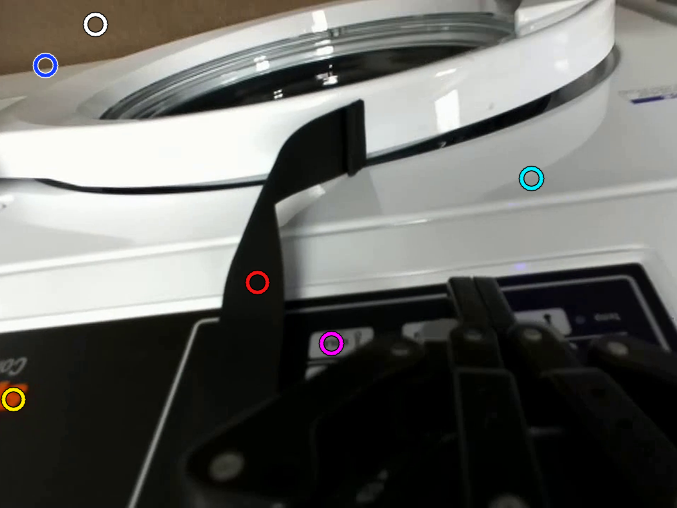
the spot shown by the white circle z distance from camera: 1060 millimetres
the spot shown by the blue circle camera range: 1111 millimetres
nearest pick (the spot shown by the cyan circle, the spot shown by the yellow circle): The spot shown by the yellow circle
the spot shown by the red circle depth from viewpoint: 212 millimetres
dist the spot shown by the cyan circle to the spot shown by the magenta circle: 145 millimetres
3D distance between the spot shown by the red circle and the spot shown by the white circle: 1063 millimetres
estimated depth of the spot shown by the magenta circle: 190 millimetres
